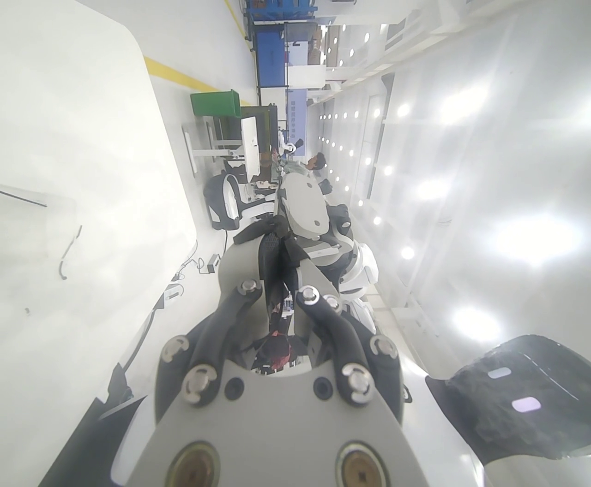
Let me know whether the surface at x=320, y=72 is farther from the camera than 1000 centimetres.
no
Which one is closer up, the surface at x=182, y=97 or the surface at x=491, y=179?
the surface at x=182, y=97
Say the depth of the surface at x=449, y=383. Answer in centimeters. Roughly is fine. Write numbers in words.
forty-five centimetres
What is the true 3D distance from the surface at x=449, y=383 to the surface at x=214, y=123 in centimeters? Roughly is fine. Write numbers in words.
two hundred ninety-five centimetres
The surface at x=214, y=123 and the surface at x=347, y=110: which is further from the camera?
the surface at x=347, y=110
Estimate how far from the lens the surface at x=367, y=337 is. Answer in centimeters. Roughly is fine. Write numbers in words.
eight centimetres
